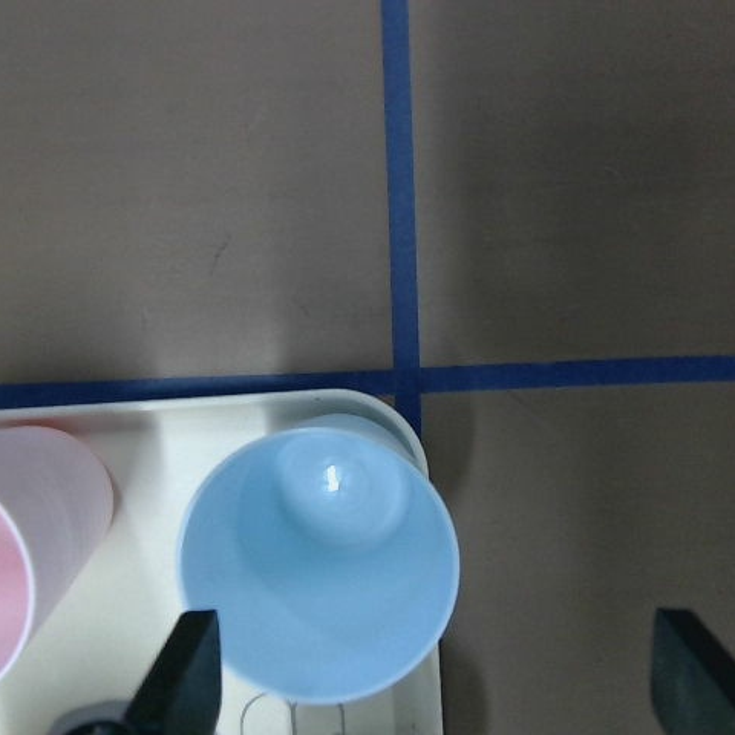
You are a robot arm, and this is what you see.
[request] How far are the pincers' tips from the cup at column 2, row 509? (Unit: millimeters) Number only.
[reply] 123
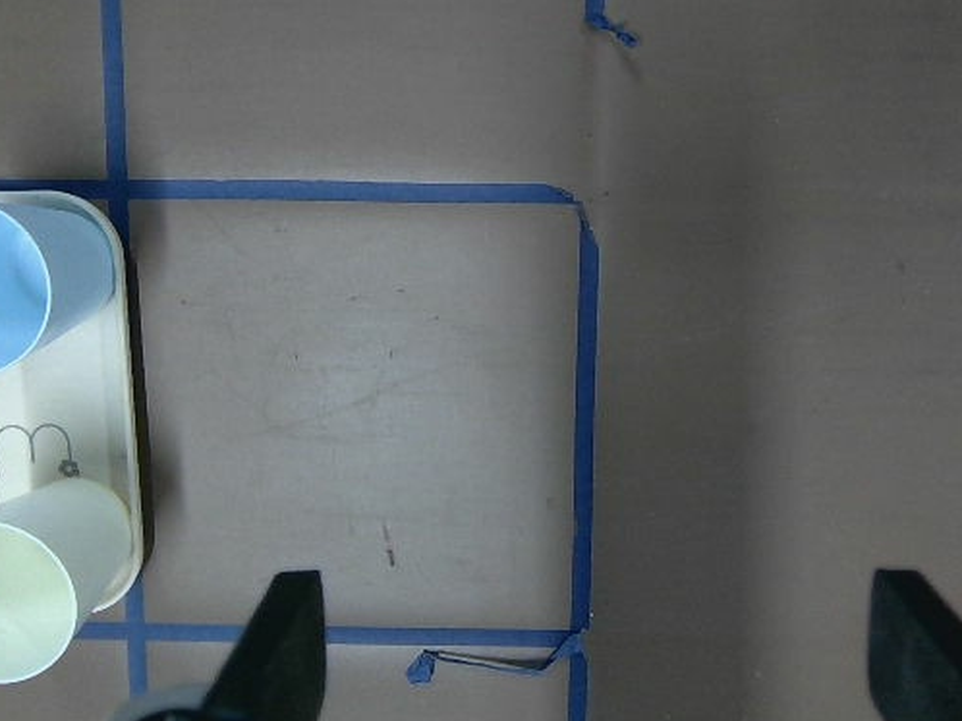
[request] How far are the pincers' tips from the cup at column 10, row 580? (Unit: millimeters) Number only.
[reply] 418
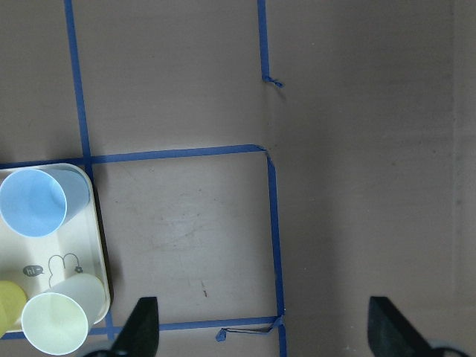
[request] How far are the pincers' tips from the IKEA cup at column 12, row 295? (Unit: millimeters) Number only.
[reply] 431
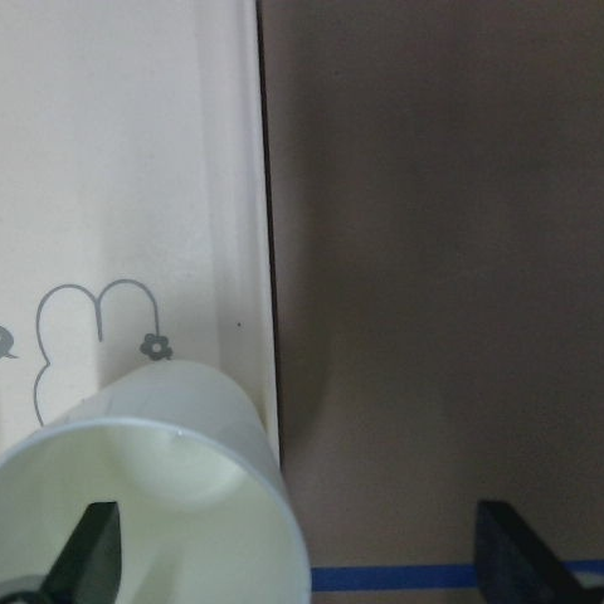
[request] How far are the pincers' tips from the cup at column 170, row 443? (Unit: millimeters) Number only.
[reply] 65
